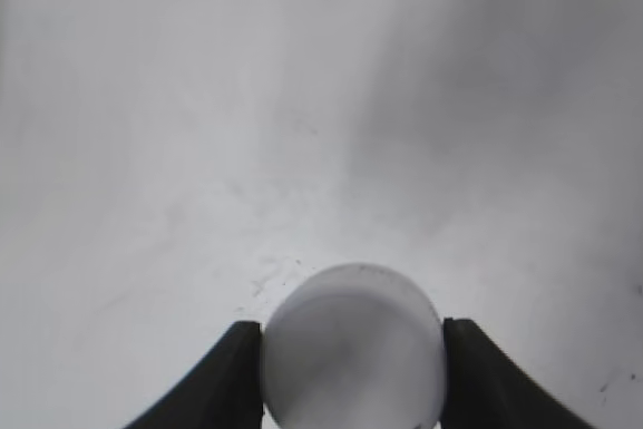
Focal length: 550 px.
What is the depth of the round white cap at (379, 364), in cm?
11.1
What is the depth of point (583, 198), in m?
0.17
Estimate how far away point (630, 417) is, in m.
0.18
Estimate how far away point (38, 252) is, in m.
0.21
